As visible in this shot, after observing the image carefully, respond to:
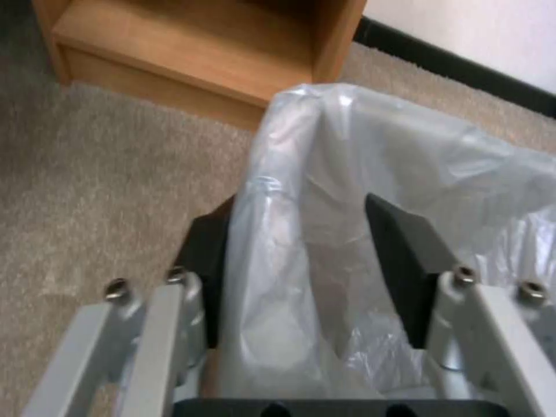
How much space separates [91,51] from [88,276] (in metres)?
0.234

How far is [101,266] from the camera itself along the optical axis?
338 millimetres

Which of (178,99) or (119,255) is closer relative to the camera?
(119,255)

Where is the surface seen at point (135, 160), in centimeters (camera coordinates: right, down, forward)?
(-20.6, -5.1, 40.2)

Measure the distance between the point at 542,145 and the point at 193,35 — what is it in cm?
91.1

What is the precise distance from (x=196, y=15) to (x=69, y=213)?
11.59 inches

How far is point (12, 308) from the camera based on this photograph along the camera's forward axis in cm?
29.9

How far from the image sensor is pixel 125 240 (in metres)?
0.358

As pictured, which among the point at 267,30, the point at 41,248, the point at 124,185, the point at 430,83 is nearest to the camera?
the point at 41,248

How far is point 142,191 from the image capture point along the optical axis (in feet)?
1.270

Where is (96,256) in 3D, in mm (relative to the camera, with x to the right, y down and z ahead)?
(-223, 45, 341)

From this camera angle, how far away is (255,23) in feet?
1.617

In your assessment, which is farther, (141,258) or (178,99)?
(178,99)

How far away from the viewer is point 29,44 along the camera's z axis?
42.3 centimetres

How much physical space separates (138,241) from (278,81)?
273mm

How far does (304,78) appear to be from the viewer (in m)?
0.469

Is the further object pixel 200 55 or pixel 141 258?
pixel 200 55

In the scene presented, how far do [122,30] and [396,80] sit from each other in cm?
59.7

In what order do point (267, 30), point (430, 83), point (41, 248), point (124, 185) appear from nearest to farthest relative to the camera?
point (41, 248) < point (124, 185) < point (267, 30) < point (430, 83)

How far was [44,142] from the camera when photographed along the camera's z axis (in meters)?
0.375

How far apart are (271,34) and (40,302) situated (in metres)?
0.438

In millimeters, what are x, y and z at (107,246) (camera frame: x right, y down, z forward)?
(-214, 36, 349)

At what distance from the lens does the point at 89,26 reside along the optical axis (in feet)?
1.285
